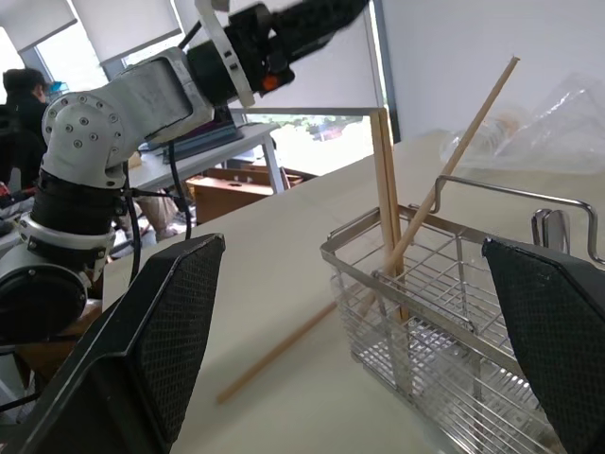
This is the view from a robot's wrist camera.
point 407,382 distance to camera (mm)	294
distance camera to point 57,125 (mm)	247
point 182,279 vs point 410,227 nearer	point 182,279
